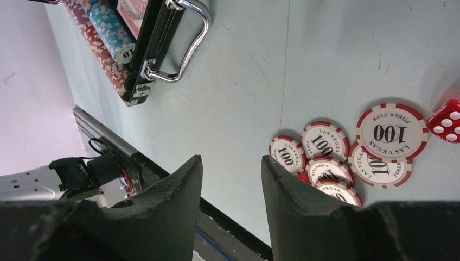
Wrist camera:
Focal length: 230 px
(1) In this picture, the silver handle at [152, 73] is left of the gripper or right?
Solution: Left, no doubt.
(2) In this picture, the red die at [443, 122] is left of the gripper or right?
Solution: Right, no doubt.
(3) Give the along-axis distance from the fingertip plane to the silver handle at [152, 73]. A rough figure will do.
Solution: The silver handle at [152, 73]: 150 millimeters.
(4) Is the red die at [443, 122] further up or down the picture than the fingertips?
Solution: The red die at [443, 122] is further up in the picture.
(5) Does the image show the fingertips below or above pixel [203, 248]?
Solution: The fingertips appear above pixel [203, 248] in the image.
